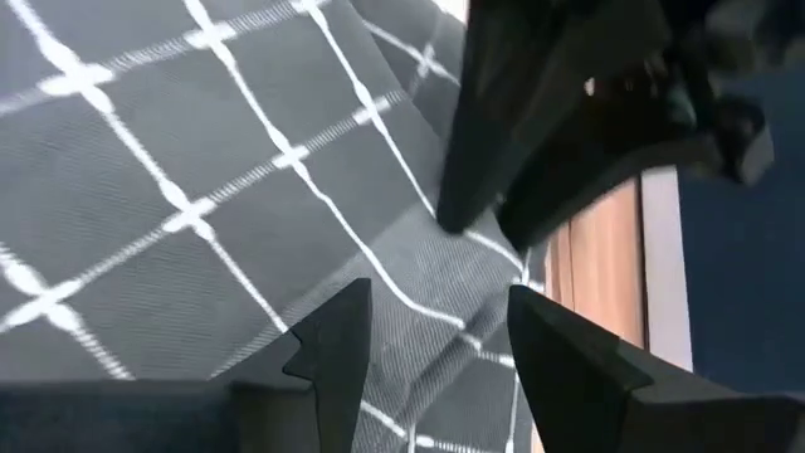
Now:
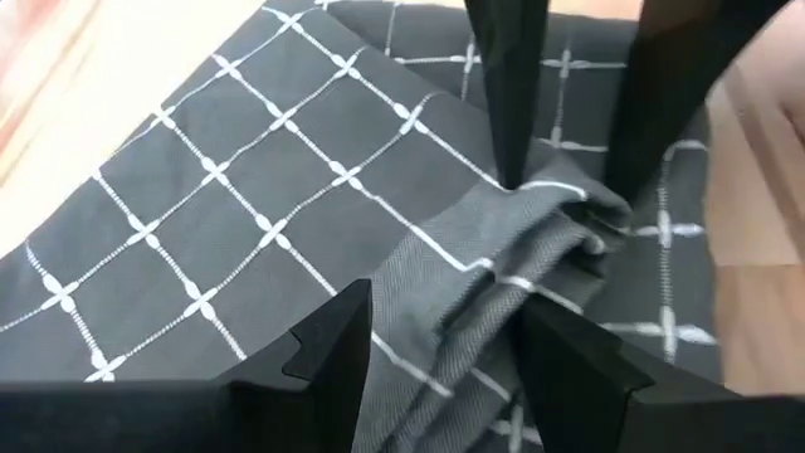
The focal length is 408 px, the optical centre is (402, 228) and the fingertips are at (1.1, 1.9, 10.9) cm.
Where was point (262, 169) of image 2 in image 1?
[169, 102]
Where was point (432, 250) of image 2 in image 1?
[382, 279]
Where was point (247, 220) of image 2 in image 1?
[141, 181]
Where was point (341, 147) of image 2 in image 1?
[285, 111]
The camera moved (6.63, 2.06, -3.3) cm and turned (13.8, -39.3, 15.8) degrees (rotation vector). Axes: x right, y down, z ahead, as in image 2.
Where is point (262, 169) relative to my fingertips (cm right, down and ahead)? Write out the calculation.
Same point in image 1: (169, 102)
Lens distortion: small
Without the rotation = (169, 102) rotated by (-13.8, 39.3, -15.8) degrees = (463, 237)
Parallax in x = 463 - 262 = 201 px
Pixels from centre = 463 - 402 = 61 px
Depth = (focal length * move right - pixels from centre * move ahead) / parallax = (408 * 6.63 - 61 * (-3.3)) / 201 = (2705.04 - (-201.3)) / 201 = 2906.34 / 201 = 14.5 cm
Right of the camera = (x - centre x) * depth / focal length = (262 - 402) * 14.5 / 408 = -5.0 cm
Down from the camera = (y - centre y) * depth / focal length = (169 - 228) * 14.5 / 408 = -2.1 cm
Offset = (right, down, depth) - fingertips = (-5.0, -2.1, 14.5) - (1.1, 1.9, 10.9) = (-6.1, -4.0, 3.6) cm
Between the fingers? no
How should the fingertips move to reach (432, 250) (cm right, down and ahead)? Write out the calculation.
Same point in image 1: (382, 279)
Lens distortion: small
Without the rotation = (382, 279) rotated by (-13.8, 39.3, -15.8) degrees = (753, 372)
Parallax in x = 753 - 432 = 321 px
Pixels from centre = 753 - 402 = 351 px
Depth = (focal length * move right - pixels from centre * move ahead) / parallax = (408 * 6.63 - 351 * (-3.3)) / 321 = (2705.04 - (-1158.3)) / 321 = 3863.34 / 321 = 12.0 cm
Right of the camera = (x - centre x) * depth / focal length = (432 - 402) * 12.0 / 408 = 0.9 cm
Down from the camera = (y - centre y) * depth / focal length = (250 - 228) * 12.0 / 408 = 0.6 cm
Offset = (right, down, depth) - fingertips = (0.9, 0.6, 12.0) - (1.1, 1.9, 10.9) = (-0.2, -1.3, 1.1) cm
Between the fingers? no
